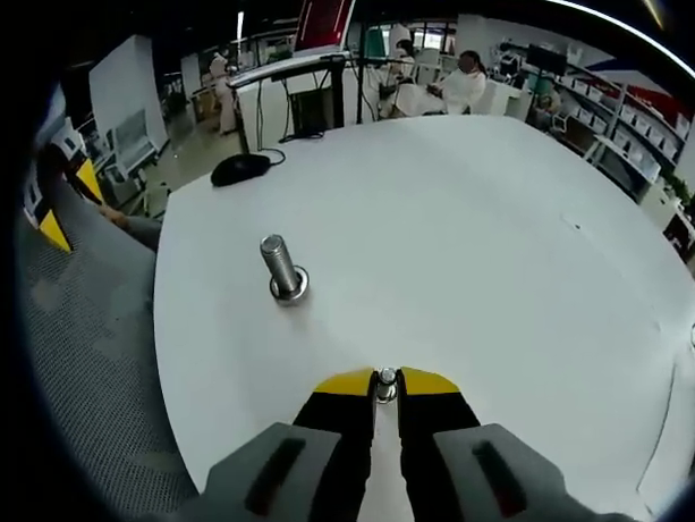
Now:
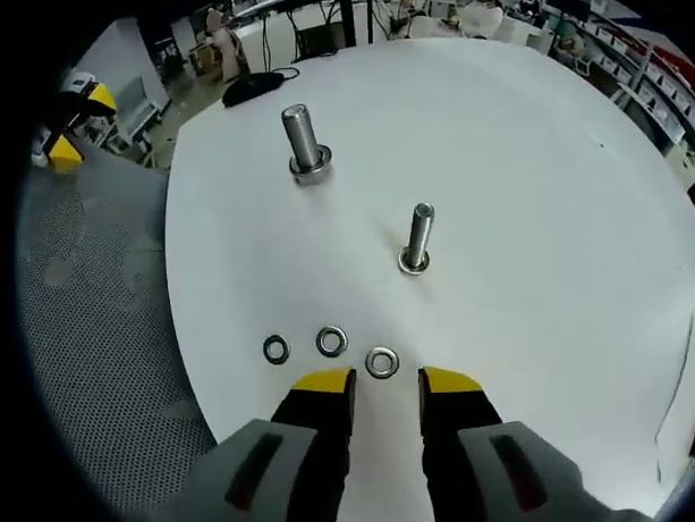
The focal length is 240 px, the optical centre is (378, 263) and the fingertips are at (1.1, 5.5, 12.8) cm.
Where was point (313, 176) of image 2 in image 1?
[292, 301]
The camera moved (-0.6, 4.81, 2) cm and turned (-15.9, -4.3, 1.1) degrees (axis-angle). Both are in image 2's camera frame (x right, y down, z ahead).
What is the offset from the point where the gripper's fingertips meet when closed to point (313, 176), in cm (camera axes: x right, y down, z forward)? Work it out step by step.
Match in image 1: (292, 301)
Lens distortion: too large to triangulate
Estimated depth ≈ 17.8 cm
Right of the camera ≈ -5.2 cm
Down from the camera ≈ -6.9 cm
Offset = (right, down, depth) - fingertips = (-5.2, -6.9, 17.8) - (1.1, 5.5, 12.8) = (-6.3, -12.4, 5.0) cm
Between the fingers? no
